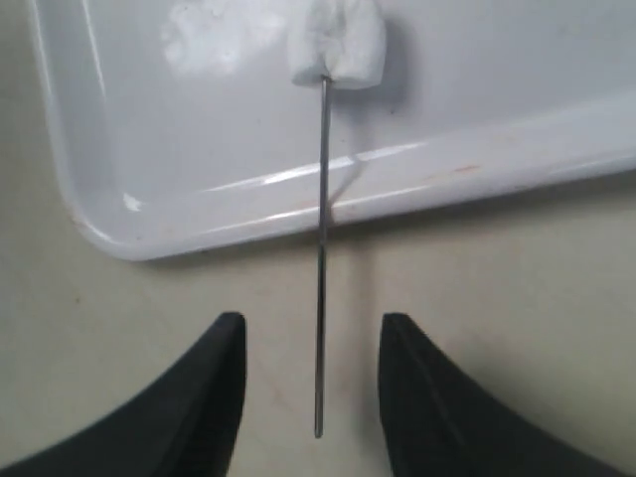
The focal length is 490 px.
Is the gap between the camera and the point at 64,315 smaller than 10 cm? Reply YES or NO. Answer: NO
